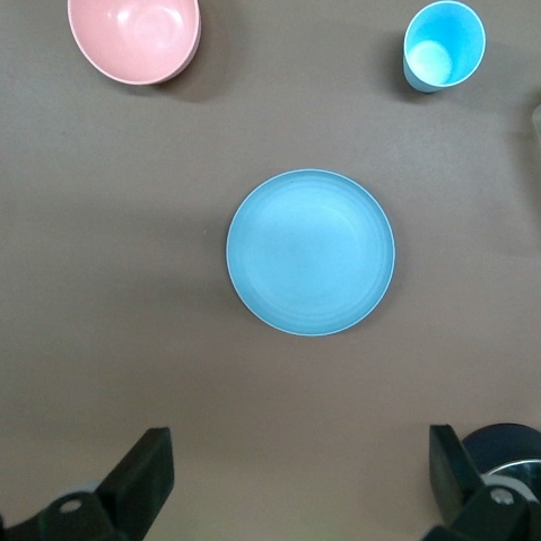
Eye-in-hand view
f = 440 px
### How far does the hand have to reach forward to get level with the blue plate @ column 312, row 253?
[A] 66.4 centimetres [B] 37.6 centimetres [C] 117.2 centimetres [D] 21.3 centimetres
B

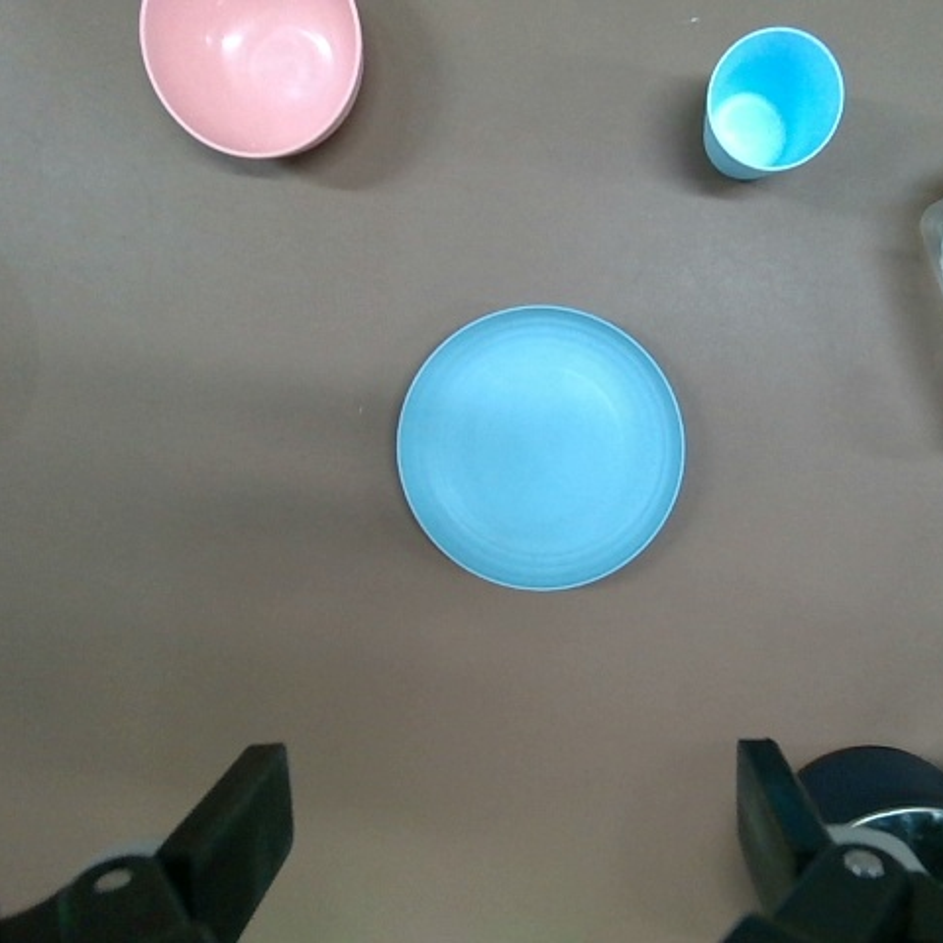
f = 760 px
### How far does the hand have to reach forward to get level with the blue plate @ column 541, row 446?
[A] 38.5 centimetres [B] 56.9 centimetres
A

